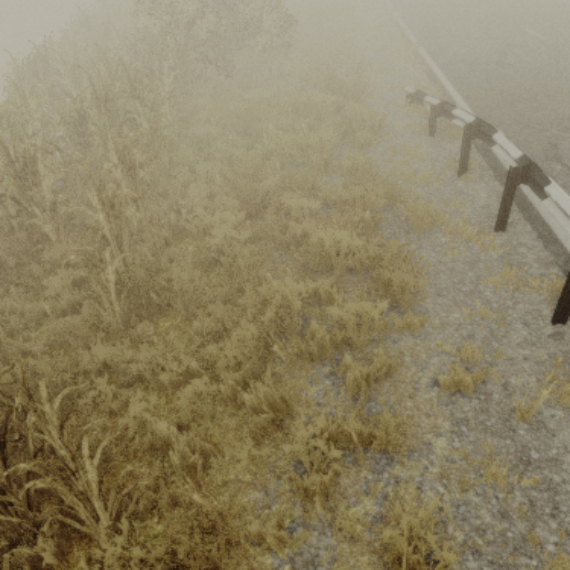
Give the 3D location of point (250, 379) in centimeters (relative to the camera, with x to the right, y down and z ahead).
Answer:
(-36, 95, 488)

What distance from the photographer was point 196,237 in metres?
7.56

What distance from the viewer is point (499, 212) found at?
269 inches

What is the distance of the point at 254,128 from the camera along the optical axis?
33.8ft

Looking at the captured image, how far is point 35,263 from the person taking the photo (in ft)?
20.6

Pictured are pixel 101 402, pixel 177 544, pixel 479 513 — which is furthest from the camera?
pixel 101 402

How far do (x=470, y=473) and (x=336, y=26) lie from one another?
20.4m

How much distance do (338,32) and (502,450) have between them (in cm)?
1675

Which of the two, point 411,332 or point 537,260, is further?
point 537,260

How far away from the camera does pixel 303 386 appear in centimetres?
481

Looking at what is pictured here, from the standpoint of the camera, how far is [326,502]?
3887 millimetres

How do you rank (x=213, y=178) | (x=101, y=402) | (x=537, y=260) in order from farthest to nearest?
(x=213, y=178) → (x=537, y=260) → (x=101, y=402)

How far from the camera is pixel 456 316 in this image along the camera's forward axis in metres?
5.60

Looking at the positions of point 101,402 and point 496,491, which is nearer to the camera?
point 496,491

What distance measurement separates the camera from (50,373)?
4625 millimetres

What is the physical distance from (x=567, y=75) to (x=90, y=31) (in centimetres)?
1624

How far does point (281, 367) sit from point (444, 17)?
64.6 ft

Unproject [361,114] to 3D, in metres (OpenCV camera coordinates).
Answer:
(1.63, -3.72, 10.77)

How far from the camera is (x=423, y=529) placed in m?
3.42

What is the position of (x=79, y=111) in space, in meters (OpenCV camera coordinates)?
(-3.91, -3.28, 9.05)

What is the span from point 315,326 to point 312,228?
6.90 ft

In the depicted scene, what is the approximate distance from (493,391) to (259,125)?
814 centimetres

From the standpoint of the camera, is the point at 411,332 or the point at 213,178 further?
the point at 213,178
